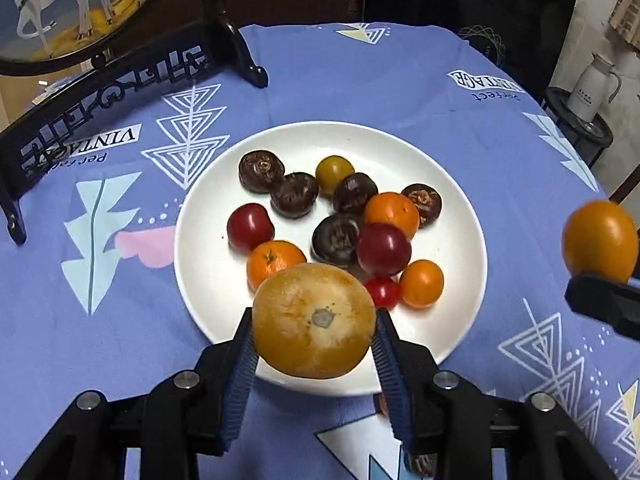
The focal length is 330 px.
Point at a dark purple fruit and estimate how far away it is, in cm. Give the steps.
Location: (260, 167)
Endpoints: (243, 186), (275, 155)
Size in the image = √((275 − 243)² + (186 − 155)²) = 45 px
Physical size ≈ 4.1 cm
Distance from the camera = focal length × physical size / size in the image = 330 × 4.1 / 45 = 30.1 cm
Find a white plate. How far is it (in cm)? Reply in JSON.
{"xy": [211, 275], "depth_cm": 25.2}
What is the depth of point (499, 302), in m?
0.26
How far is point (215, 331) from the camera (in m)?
0.21
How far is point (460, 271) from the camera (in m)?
0.26
